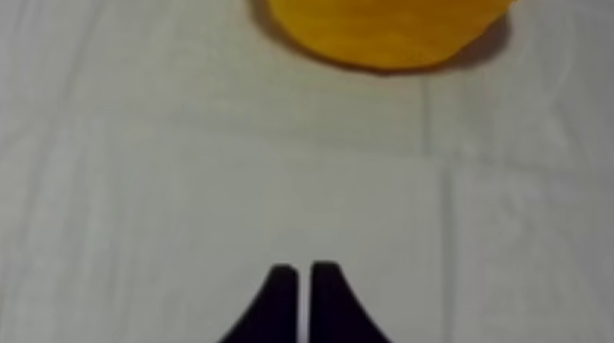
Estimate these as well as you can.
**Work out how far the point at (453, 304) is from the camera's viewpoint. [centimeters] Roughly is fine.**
I'd estimate 29 cm.

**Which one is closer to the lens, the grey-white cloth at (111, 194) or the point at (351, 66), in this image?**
Going with the grey-white cloth at (111, 194).

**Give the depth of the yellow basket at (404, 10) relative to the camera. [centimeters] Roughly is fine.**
Looks like 28 cm.

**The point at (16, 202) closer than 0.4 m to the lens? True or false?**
true

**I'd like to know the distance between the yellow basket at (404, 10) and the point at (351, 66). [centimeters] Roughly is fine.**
Around 7 cm, point to point.

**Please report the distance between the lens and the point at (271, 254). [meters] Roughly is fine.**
Roughly 0.29 m.

